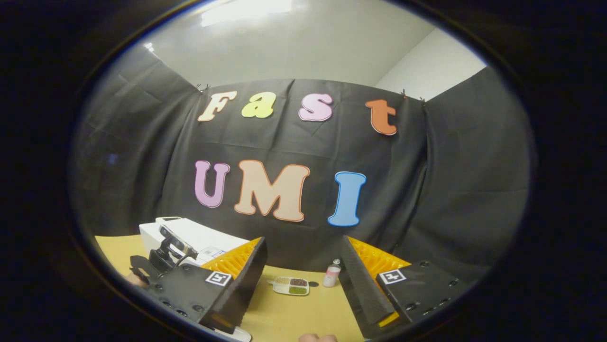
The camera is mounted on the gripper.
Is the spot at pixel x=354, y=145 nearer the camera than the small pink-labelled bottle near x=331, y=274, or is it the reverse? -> the small pink-labelled bottle near x=331, y=274
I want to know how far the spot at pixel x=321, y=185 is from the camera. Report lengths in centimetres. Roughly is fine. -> roughly 74 cm
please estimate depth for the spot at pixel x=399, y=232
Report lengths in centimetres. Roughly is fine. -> roughly 68 cm
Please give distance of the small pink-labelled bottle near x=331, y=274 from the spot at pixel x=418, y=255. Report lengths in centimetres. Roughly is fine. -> roughly 47 cm
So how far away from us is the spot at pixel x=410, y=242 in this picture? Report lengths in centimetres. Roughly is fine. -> roughly 60 cm
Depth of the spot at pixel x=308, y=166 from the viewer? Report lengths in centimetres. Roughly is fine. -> roughly 75 cm
